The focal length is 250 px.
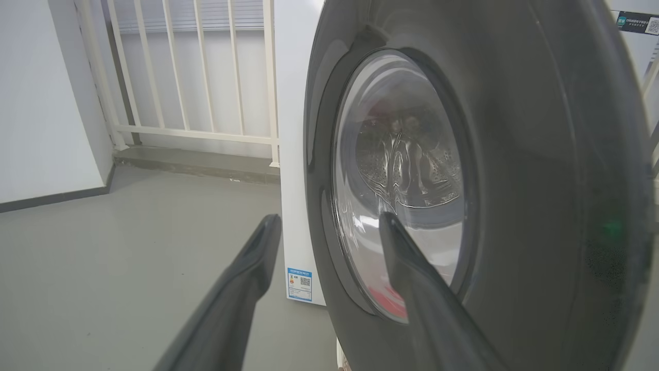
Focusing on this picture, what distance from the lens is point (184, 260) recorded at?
30.04 inches

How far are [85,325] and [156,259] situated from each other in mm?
233

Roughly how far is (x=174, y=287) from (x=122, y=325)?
0.450ft

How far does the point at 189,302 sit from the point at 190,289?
45 millimetres

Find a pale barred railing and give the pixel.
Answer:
(206, 77)

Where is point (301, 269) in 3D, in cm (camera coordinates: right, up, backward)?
(-7.2, -18.3, -64.2)

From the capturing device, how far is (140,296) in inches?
24.96

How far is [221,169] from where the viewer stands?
1.298m

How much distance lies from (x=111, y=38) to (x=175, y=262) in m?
1.220

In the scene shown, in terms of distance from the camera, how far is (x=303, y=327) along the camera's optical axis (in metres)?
0.611

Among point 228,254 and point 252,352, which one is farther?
point 228,254

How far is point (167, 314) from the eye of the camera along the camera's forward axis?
599 millimetres

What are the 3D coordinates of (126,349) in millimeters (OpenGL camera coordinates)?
(-435, -324, -514)

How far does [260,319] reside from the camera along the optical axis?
61.8 centimetres

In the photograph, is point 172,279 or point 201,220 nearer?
point 172,279

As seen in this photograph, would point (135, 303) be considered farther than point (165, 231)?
No

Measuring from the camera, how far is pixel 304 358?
1.794 ft

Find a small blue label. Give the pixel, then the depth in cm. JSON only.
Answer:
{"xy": [299, 284], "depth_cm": 65.8}

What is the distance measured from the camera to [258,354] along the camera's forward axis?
21.35 inches
